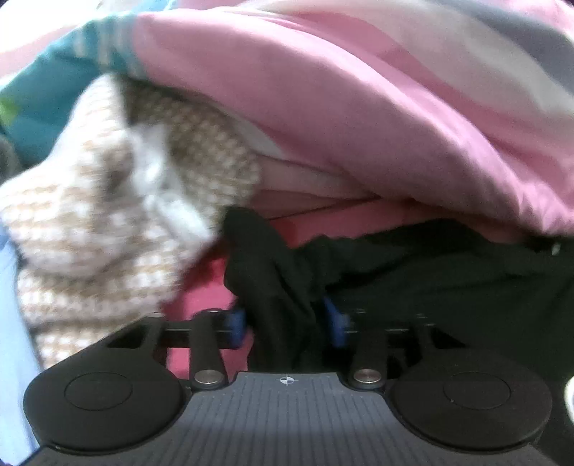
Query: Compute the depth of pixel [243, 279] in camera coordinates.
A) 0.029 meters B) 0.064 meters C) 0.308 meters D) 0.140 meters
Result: D
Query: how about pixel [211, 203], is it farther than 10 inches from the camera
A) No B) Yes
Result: A
